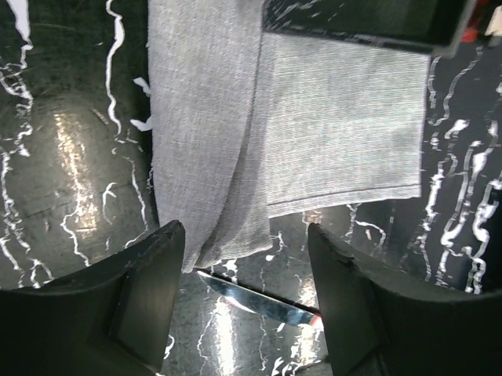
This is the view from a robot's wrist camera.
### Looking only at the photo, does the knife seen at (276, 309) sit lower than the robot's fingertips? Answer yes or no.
Yes.

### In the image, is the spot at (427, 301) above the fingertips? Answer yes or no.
No.

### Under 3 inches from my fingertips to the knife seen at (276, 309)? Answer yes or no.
No.

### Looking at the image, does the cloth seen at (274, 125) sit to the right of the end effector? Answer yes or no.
Yes.

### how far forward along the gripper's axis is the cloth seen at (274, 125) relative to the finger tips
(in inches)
3.2 inches.

